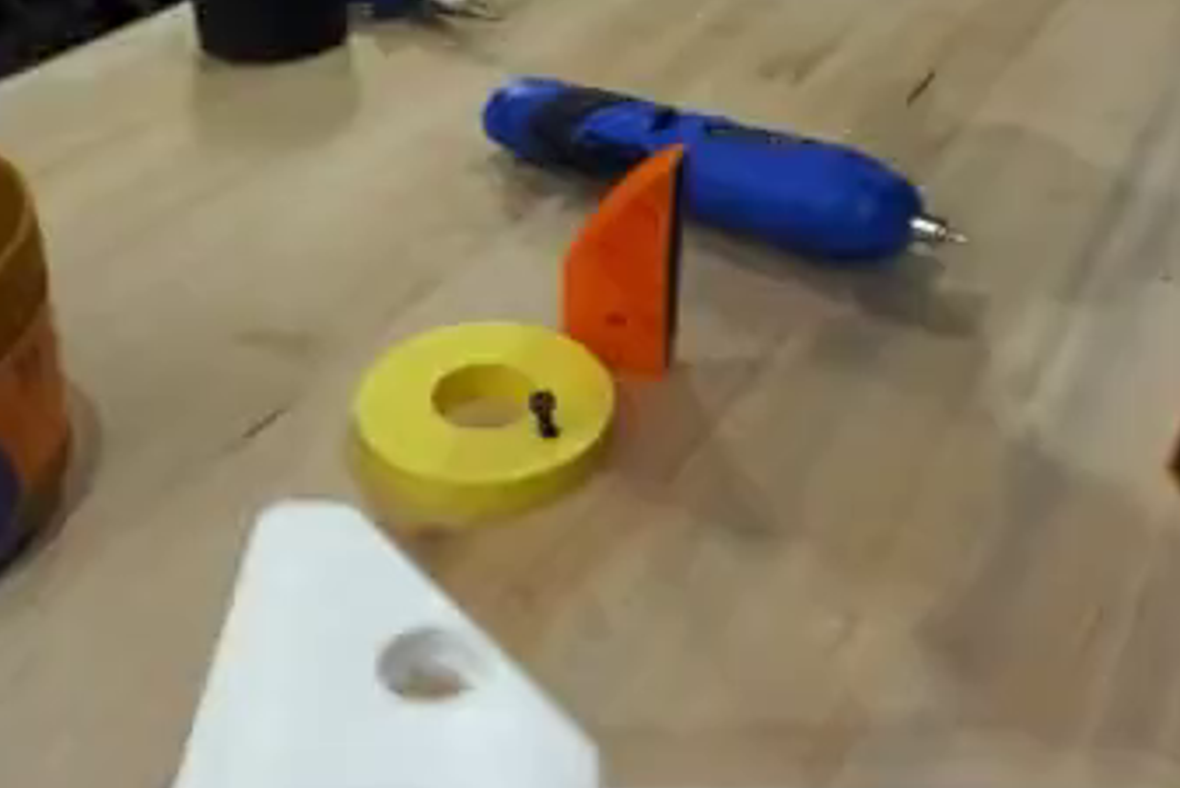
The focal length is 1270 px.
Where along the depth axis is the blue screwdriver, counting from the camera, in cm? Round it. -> 52
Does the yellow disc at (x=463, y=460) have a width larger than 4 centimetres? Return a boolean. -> True
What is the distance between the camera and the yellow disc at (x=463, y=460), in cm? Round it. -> 41
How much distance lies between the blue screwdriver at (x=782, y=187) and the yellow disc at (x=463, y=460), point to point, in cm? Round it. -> 19
